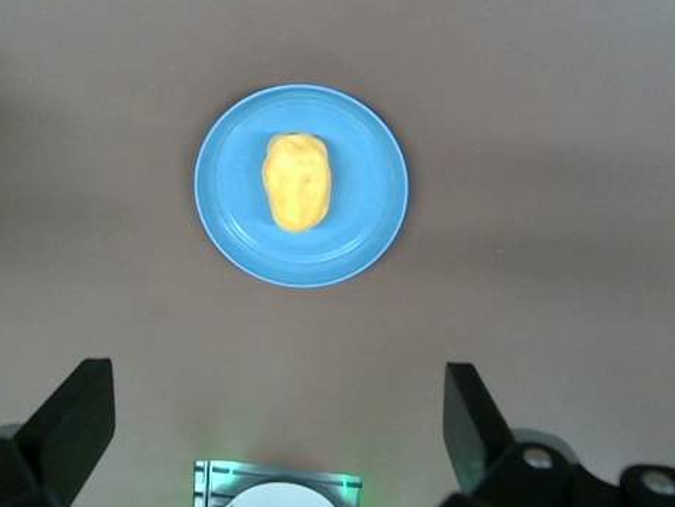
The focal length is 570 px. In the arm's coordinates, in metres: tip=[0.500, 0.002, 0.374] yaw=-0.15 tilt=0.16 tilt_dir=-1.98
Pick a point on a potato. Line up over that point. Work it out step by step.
Potato: pixel (296, 168)
Where the gripper would land: (321, 125)
Offset right in the picture: about -0.021 m
Offset up in the picture: about -0.029 m
Picture right, in the arm's axes = (cos(yaw), sin(yaw)) = (cos(-0.15), sin(-0.15)) = (0.989, -0.149)
Picture up, in the arm's axes = (-sin(yaw), cos(yaw)) = (0.149, 0.989)
Move = offset right * picture right + offset up * picture up = -0.021 * (0.989, -0.149) + (-0.029) * (0.149, 0.989) = (-0.025, -0.026) m
New position = tip + move = (0.500, 0.002) + (-0.025, -0.026) = (0.475, -0.024) m
Distance to move = sqrt((-0.025)^2 + (-0.026)^2) = 0.036 m
Lined up before moving (within 0.02 m)? 0.036 >= 0.02, so no
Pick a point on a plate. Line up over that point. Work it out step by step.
Plate: pixel (361, 225)
Where the gripper would land: (321, 125)
Offset right in the picture: about 0.038 m
Offset up in the picture: about -0.100 m
Picture right, in the arm's axes = (cos(yaw), sin(yaw)) = (cos(-0.15), sin(-0.15)) = (0.989, -0.149)
Picture up, in the arm's axes = (-sin(yaw), cos(yaw)) = (0.149, 0.989)
Move = offset right * picture right + offset up * picture up = 0.038 * (0.989, -0.149) + (-0.100) * (0.149, 0.989) = (0.023, -0.105) m
New position = tip + move = (0.500, 0.002) + (0.023, -0.105) = (0.523, -0.103) m
Distance to move = sqrt(0.023^2 + (-0.105)^2) = 0.107 m
Lined up before moving (within 0.02 m)? 0.107 >= 0.02, so no
